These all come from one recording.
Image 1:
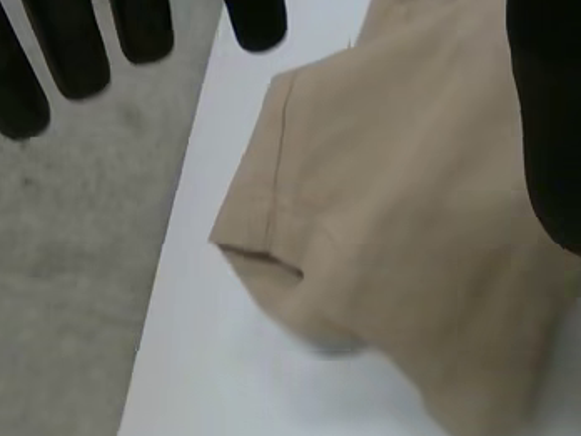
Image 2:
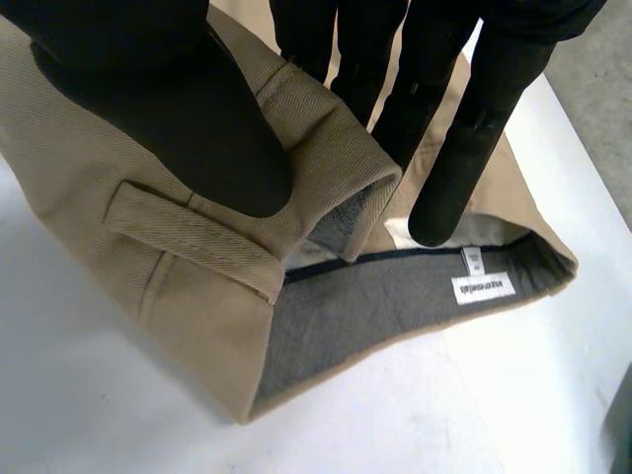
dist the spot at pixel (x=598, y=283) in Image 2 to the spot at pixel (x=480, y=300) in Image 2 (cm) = 25.2
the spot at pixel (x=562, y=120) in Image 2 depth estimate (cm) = 58.2
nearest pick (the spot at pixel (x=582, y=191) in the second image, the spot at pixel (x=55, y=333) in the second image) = spot at pixel (x=55, y=333) in the second image
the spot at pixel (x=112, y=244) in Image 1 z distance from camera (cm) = 66.9
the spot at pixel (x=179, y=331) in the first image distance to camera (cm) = 56.9
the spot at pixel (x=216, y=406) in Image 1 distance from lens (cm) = 46.1
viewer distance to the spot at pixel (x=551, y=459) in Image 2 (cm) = 24.4
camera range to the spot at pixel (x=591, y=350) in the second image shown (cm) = 33.6
